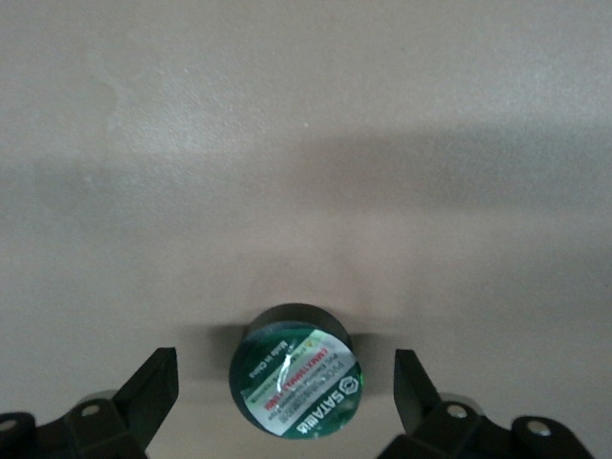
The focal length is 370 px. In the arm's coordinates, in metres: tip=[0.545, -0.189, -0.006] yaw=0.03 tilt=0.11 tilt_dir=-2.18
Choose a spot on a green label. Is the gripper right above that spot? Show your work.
Green label: at (298, 384)
Where the gripper would land: (285, 373)
Offset right in the image ~ 0.007 m
Offset up in the image ~ 0.006 m (as if seen from straight overhead; perspective puts the point's pixel below the landing spot)
Image right, in the arm's axes = (cos(yaw), sin(yaw)) = (cos(0.03), sin(0.03)) = (1.000, 0.030)
Image up, in the arm's axes = (-sin(yaw), cos(yaw)) = (-0.030, 1.000)
Move = offset right * image right + offset up * image up = 0.007 * (1.000, 0.030) + 0.006 * (-0.030, 1.000) = (0.007, 0.006) m
Goal = tip + move = (0.545, -0.189) + (0.007, 0.006) = (0.552, -0.183) m
Length of the move = sqrt(0.007**2 + 0.006**2) = 0.009 m
Lined up (within 0.02 m)? 0.009 < 0.02, so yes
